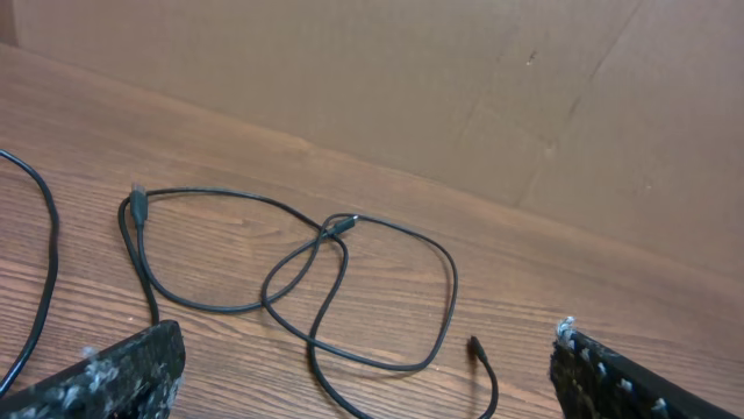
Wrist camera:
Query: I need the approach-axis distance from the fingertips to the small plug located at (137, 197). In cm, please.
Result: Along where the gripper points, the separation between its tips and the small plug located at (137, 197) is 22.7cm.
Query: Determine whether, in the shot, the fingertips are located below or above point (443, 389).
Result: The fingertips appear above point (443, 389) in the shot.
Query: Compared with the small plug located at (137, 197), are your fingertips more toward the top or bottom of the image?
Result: The fingertips are nearer the bottom of the image than the small plug located at (137, 197).
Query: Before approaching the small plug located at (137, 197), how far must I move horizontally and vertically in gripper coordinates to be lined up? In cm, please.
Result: Aligning the claw with the small plug located at (137, 197) in the end effector's frame takes 20.5cm to the left and 6.1cm down.
